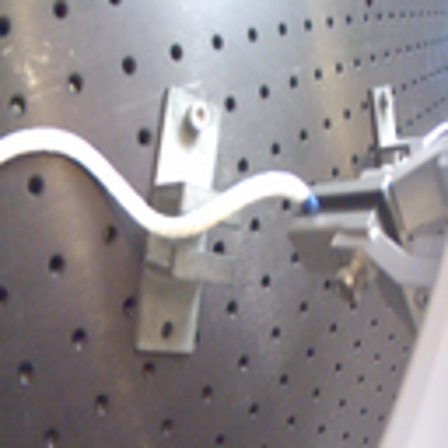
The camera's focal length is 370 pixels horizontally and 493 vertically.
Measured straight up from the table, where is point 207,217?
37 millimeters
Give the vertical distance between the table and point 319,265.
63 millimeters
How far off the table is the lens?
149 millimeters
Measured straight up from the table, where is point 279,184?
56 millimeters
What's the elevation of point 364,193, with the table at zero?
82 millimeters
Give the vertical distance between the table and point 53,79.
0 millimeters
